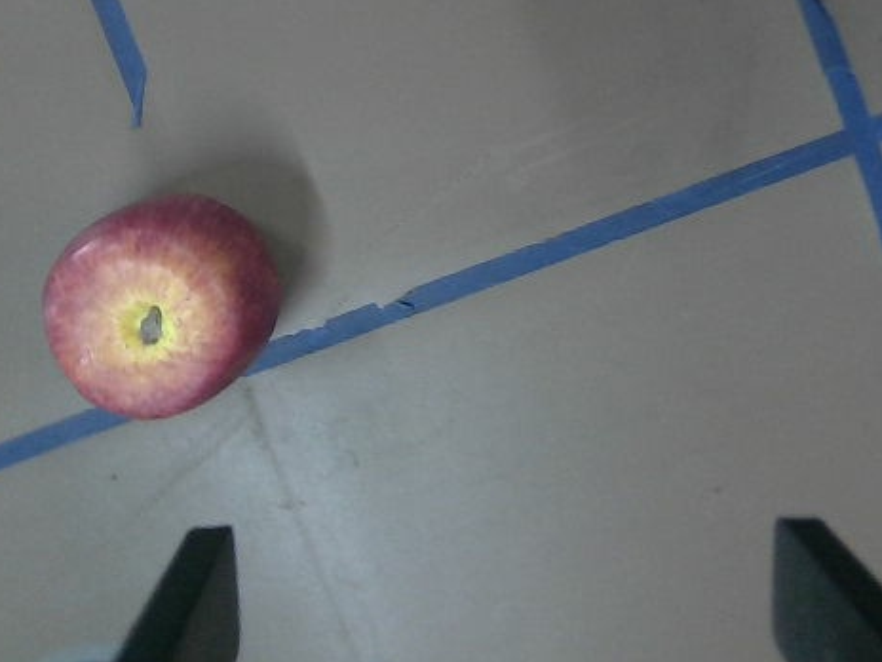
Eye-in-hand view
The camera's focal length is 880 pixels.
how far r the fingers from the apple
(in mm) Number only.

154

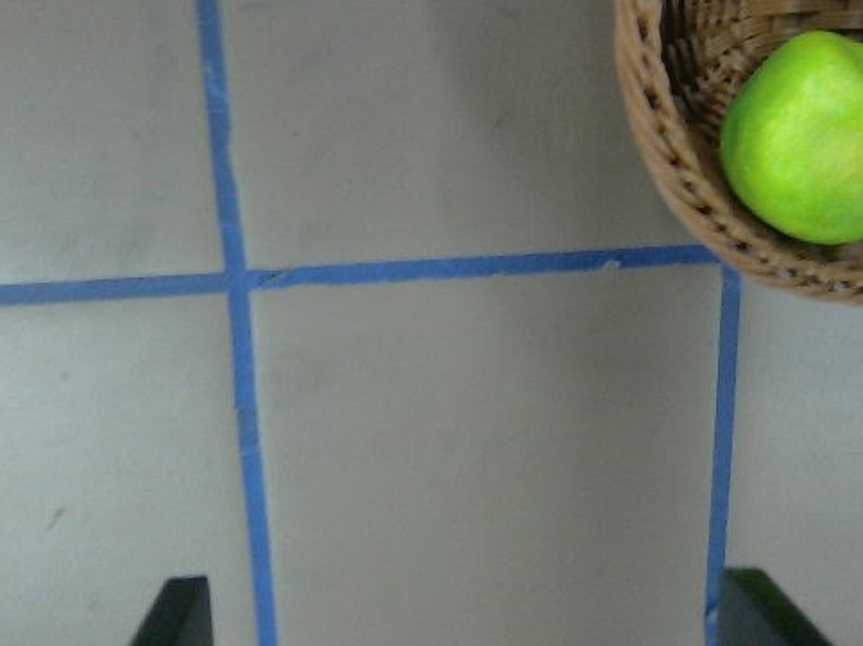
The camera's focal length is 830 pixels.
how far r the fingers from the apple at (837,138)
(in mm) Number only.

250

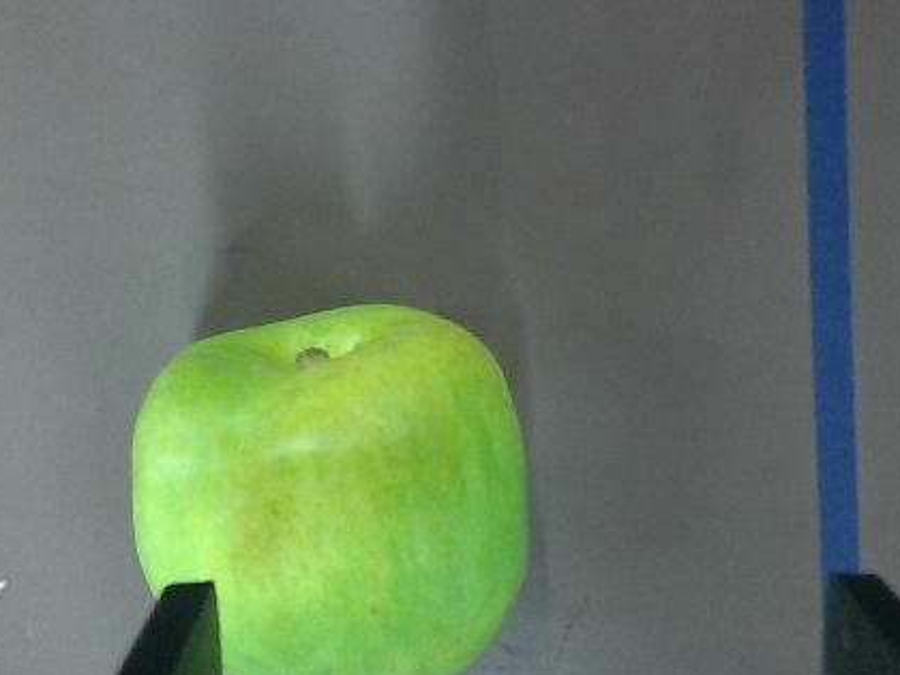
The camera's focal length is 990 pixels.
how far r the fingers from the apple
(in mm) Number only.

49

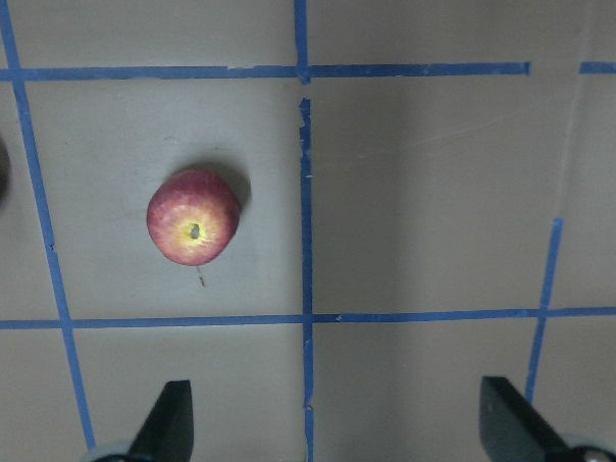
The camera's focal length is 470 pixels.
how far r the fingers from the red apple at (193,212)
(in mm) Number only.

236

